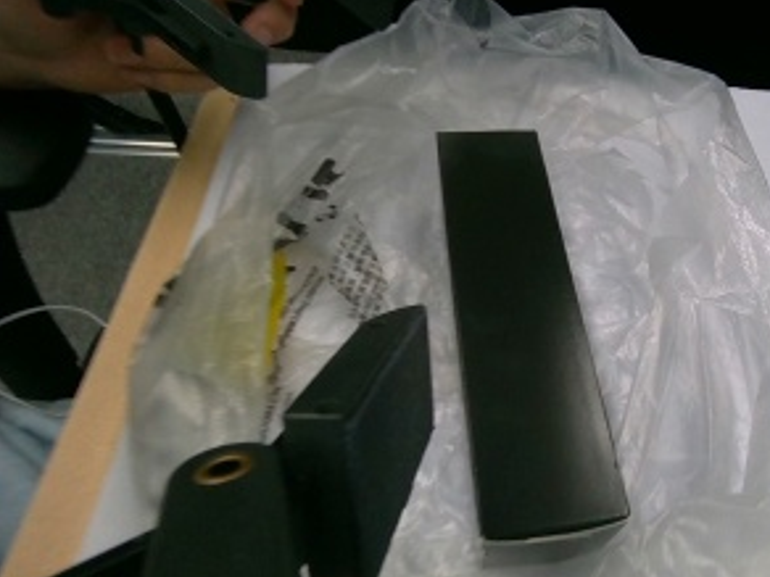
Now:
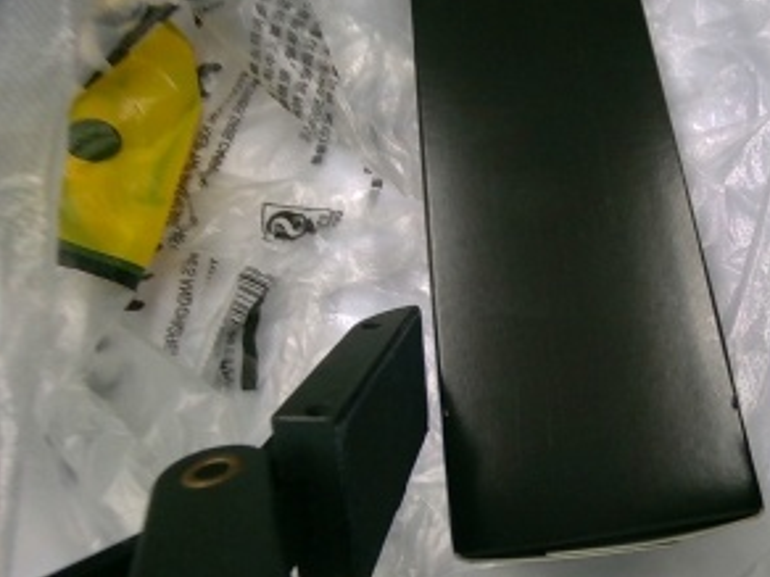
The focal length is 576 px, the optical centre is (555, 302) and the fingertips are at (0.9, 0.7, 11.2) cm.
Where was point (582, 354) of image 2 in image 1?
[541, 438]
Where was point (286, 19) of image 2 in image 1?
[357, 250]
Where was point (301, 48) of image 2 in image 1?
[365, 267]
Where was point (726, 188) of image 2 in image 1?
[616, 358]
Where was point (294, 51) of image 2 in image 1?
[360, 268]
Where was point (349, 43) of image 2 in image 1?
[388, 261]
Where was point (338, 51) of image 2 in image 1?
[384, 268]
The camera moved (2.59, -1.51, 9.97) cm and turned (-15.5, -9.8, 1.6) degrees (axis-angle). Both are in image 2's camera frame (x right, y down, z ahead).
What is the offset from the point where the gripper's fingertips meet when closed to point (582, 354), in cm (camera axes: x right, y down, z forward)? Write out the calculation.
Same point in image 1: (541, 438)
Lens distortion: small
Without the rotation = (541, 438) rotated by (15.5, 9.8, -1.6) degrees = (641, 279)
Parallax in y = 279 − 354 = -75 px
Pixels from centre = 279 − 302 = -23 px
Depth = (focal length × move down − pixels from centre × move ahead) / parallax = (576 × (-1.51) − (-23) × 9.97) / (-75) = (-869.76 − (-229.31)) / (-75) = -640.45 / (-75) = 8.5 cm
Right of the camera = (x − centre x) × depth / focal length = (582 − 555) × 8.5 / 576 = 0.4 cm
Down from the camera = (y − centre y) × depth / focal length = (354 − 302) × 8.5 / 576 = 0.8 cm
From the fingertips = (right, down, depth) − fingertips = (0.4, 0.8, 8.5) − (0.9, 0.7, 11.2) = (-0.5, 0.1, -2.7) cm
Would the fingertips close on that exact spot? maybe
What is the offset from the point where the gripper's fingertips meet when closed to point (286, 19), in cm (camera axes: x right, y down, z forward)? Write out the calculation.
Same point in image 1: (357, 250)
Lens distortion: small
Without the rotation = (357, 250) rotated by (15.5, 9.8, -1.6) degrees = (450, 95)
Parallax in x = 450 − 286 = 164 px
Pixels from centre = 450 − 555 = -105 px
Depth = (focal length × move right − pixels from centre × move ahead) / parallax = (576 × 2.59 − (-105) × 9.97) / 164 = (1491.84 − (-1046.85)) / 164 = 2538.69 / 164 = 15.5 cm
Right of the camera = (x − centre x) × depth / focal length = (286 − 555) × 15.5 / 576 = -7.2 cm
Down from the camera = (y − centre y) × depth / focal length = (19 − 302) × 15.5 / 576 = -7.6 cm
From the fingertips = (right, down, depth) − fingertips = (-7.2, -7.6, 15.5) − (0.9, 0.7, 11.2) = (-8.1, -8.3, 4.3) cm
Would the fingertips close on that exact spot? no
